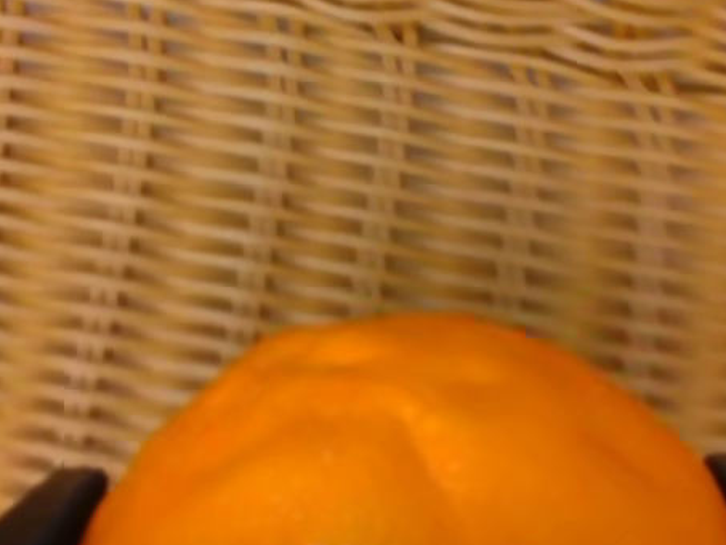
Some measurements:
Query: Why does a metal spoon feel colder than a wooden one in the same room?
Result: Metal conducts heat away from your hand faster than wood does.
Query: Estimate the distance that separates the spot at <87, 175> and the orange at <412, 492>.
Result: roughly 115mm
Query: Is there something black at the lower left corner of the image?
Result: Yes, there is.
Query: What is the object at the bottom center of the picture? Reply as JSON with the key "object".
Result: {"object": "orange fruit"}
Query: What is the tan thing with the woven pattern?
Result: It is a woven wicker surface, like the side of a basket.
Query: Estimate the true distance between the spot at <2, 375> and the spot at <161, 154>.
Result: roughly 50mm
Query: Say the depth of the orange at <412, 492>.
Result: roughly 86mm
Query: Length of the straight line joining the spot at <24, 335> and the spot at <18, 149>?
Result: roughly 34mm
